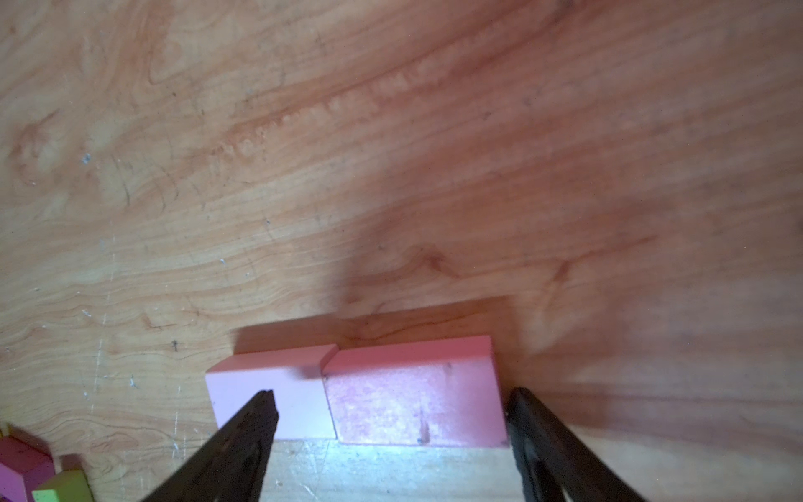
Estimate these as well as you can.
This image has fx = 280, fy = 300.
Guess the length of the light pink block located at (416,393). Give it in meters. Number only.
0.058
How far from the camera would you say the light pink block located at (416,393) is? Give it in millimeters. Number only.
90
